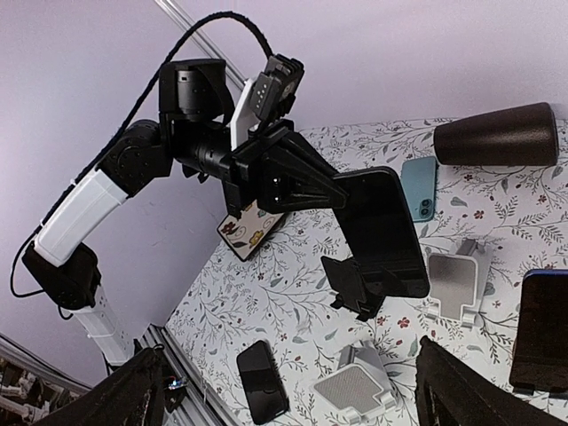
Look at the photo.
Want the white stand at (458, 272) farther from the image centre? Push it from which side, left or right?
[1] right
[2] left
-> 2
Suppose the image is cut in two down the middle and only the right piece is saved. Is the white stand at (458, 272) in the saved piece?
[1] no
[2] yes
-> 2
